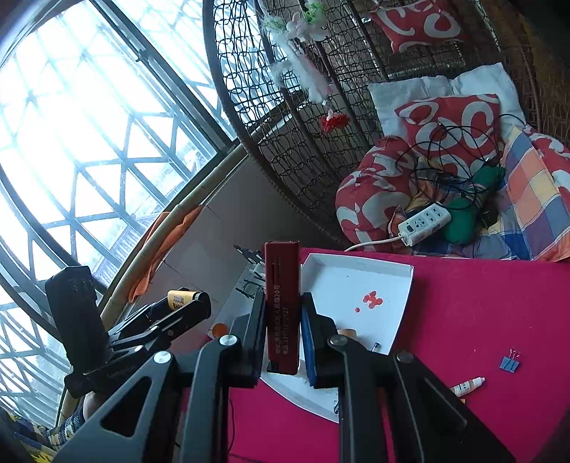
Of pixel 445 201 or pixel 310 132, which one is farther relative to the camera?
pixel 310 132

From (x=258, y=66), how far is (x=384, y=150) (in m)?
0.413

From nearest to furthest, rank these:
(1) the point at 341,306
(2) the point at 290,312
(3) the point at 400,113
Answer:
1. (2) the point at 290,312
2. (1) the point at 341,306
3. (3) the point at 400,113

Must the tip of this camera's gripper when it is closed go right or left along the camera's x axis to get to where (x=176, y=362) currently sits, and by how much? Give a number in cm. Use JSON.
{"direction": "left", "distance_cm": 4.1}

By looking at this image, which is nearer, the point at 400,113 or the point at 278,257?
the point at 278,257

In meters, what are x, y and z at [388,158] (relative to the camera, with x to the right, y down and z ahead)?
(0.279, -0.215, 0.504)

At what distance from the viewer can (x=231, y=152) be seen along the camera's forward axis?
63.6cm

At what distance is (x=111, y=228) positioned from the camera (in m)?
0.507

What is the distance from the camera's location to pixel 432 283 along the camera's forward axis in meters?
0.315

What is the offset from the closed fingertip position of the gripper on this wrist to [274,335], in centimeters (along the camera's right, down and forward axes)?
(-0.5, 1.4, -2.2)

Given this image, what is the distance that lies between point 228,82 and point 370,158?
41.1cm

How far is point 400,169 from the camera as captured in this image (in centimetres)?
48.4

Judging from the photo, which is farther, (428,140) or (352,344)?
(428,140)

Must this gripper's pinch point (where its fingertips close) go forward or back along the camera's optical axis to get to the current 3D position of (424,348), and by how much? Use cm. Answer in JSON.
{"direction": "forward", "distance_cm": 12.7}

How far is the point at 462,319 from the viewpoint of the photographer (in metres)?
0.241

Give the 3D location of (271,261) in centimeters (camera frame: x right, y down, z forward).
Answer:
(-0.6, 1.1, 11.1)

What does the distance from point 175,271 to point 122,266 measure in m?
0.193

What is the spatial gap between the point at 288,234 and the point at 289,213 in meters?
0.071

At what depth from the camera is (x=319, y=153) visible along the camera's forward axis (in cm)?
56.6

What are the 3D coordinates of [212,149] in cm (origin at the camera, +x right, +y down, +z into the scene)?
(-25.2, -32.4, 71.4)

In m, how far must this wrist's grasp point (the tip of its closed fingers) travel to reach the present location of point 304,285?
0.360

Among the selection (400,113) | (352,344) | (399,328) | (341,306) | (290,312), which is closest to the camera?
(352,344)

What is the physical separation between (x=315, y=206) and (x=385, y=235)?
189 millimetres

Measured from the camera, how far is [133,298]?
0.447m

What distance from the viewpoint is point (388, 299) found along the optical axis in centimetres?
36.3

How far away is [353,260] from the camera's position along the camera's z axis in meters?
0.431

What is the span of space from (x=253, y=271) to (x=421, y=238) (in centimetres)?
43.2
